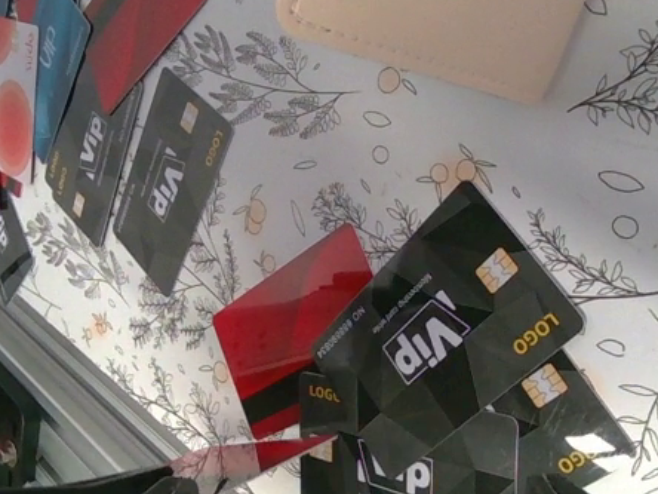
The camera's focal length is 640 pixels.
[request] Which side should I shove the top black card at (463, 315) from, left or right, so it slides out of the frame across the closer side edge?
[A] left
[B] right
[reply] [A] left
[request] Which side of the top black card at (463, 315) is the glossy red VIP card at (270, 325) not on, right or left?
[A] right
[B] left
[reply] [A] right
